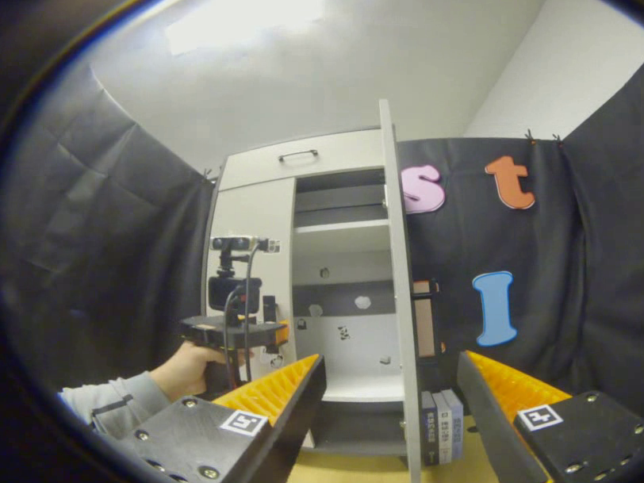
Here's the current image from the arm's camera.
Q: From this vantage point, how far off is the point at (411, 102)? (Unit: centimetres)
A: 198.5
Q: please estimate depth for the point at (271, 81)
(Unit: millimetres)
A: 1787
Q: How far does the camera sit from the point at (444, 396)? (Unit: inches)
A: 20.5
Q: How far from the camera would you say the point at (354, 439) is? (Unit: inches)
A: 21.2
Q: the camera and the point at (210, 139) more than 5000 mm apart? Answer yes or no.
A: no
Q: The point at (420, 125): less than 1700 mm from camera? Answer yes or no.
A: no
